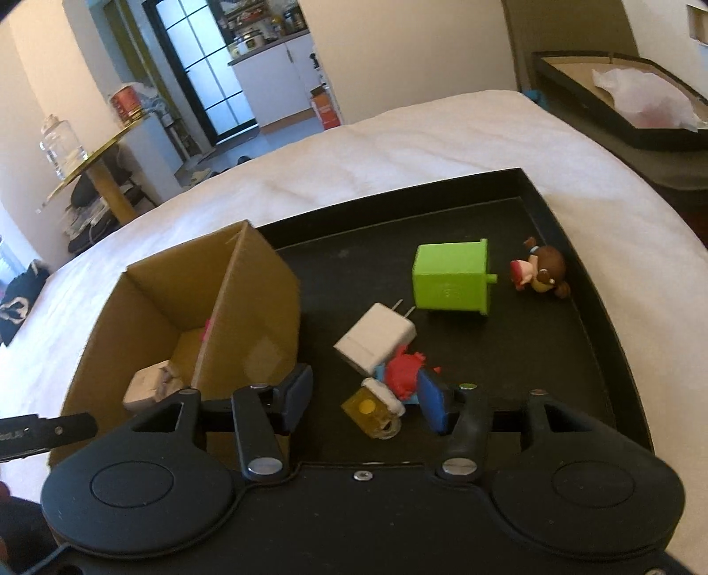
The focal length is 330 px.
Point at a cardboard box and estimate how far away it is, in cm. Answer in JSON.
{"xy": [227, 278], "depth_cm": 17.7}
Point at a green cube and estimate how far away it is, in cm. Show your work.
Location: (451, 278)
Opposite edges: (451, 243), (458, 310)
Span in pixels = √((458 - 451)² + (310 - 243)²) = 67 px
True span ≈ 4.5 cm
Depth = focal length × true span / span in pixels = 330 × 4.5 / 67 = 22.2 cm
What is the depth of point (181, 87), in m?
2.369
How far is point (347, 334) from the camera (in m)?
0.230
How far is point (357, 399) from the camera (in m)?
0.193
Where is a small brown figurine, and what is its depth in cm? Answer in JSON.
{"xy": [544, 270], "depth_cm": 20.7}
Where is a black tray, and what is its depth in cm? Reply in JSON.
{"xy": [350, 254], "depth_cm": 31.2}
